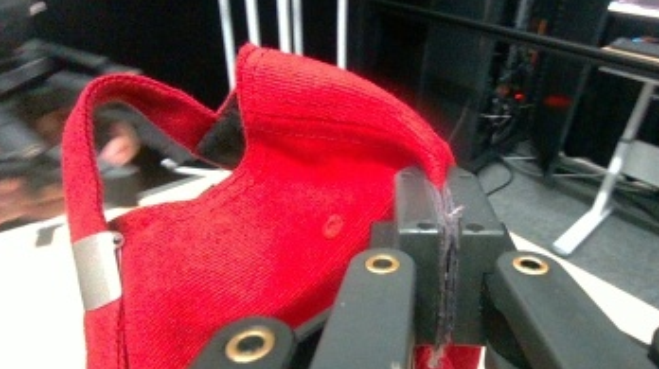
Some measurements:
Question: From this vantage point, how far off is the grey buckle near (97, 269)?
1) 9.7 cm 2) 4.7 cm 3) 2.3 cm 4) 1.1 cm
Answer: 1) 9.7 cm

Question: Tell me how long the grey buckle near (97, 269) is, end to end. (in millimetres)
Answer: 17 mm

